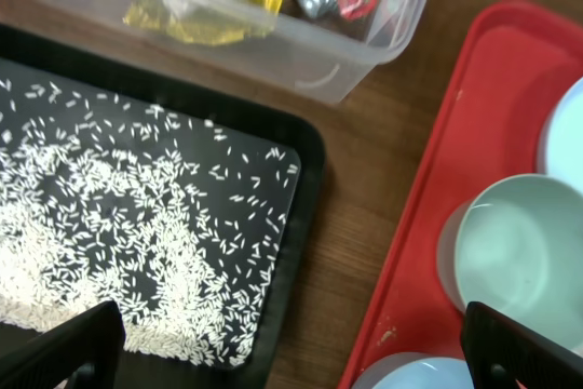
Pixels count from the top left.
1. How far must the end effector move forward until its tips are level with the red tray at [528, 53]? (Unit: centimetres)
25.2 cm.
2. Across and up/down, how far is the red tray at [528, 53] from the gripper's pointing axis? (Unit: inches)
Right by 7.9 in, then up by 2.0 in.
